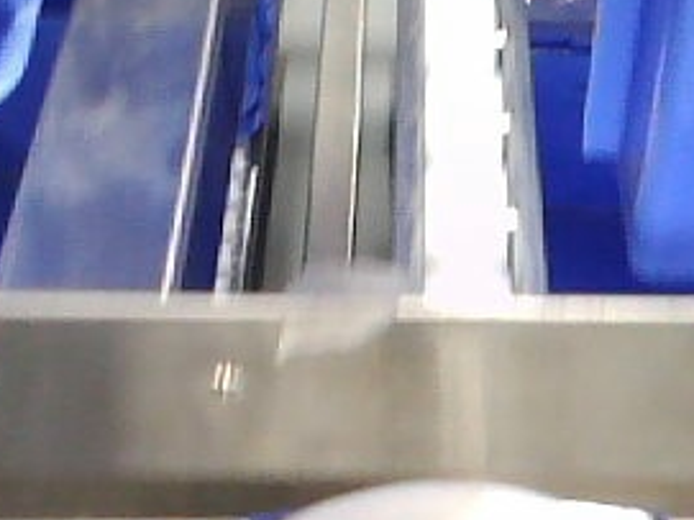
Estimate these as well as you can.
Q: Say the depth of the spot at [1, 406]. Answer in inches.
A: Around 11.5 inches.
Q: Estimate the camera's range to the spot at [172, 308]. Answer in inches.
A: It's about 11.2 inches away.
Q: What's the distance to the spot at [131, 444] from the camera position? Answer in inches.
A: Around 11.4 inches.
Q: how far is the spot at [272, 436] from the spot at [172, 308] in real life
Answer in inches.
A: About 1.4 inches.
